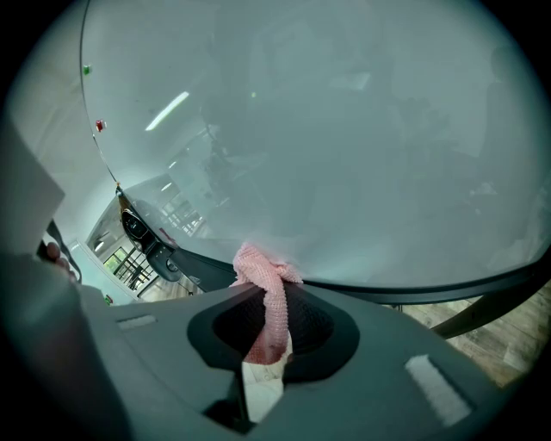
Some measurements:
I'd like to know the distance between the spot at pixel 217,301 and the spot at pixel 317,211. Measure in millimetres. Approx. 77 mm
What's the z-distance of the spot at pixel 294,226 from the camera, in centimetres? Approx. 8.3 cm
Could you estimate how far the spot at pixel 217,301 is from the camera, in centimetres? Approx. 6.5 cm
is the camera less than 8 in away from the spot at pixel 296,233 Yes
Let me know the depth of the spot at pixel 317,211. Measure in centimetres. Approx. 6.8 cm
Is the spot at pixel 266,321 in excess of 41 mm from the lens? Yes
